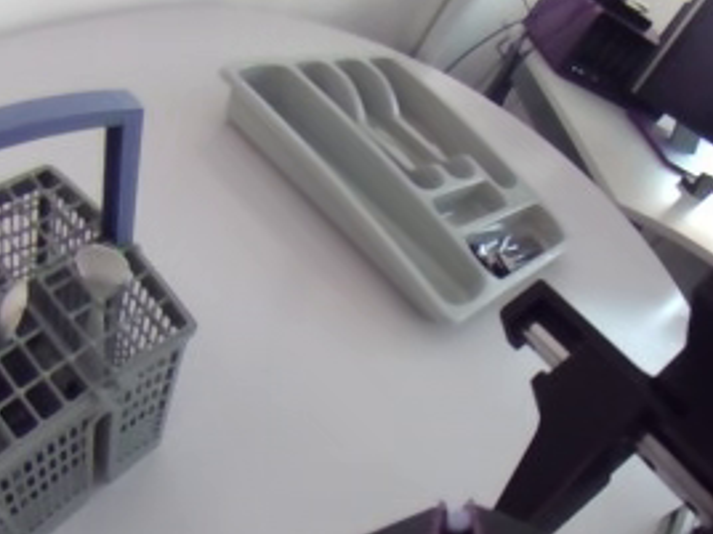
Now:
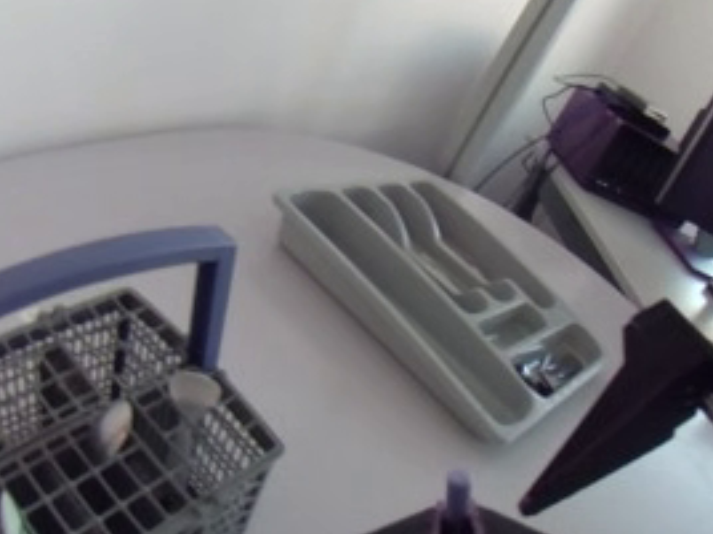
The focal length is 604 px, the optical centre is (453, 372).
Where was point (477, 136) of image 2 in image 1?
[446, 13]
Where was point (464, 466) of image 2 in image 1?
[408, 347]
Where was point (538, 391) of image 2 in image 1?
[493, 272]
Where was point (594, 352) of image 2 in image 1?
[556, 235]
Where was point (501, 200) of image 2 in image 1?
[472, 82]
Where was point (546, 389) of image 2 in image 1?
[502, 270]
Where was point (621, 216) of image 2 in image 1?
[595, 104]
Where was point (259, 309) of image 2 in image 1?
[204, 186]
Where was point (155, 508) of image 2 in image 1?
[54, 395]
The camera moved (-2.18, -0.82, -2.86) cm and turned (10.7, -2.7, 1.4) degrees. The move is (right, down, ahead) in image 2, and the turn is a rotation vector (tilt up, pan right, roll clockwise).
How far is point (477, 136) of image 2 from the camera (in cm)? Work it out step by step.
Same point in image 1: (446, 13)
Lens distortion: too large to triangulate
Depth by eye ≈ 99.3 cm
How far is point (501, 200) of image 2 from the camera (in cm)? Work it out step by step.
Same point in image 1: (472, 82)
Lens distortion: too large to triangulate
Depth by eye ≈ 158.2 cm
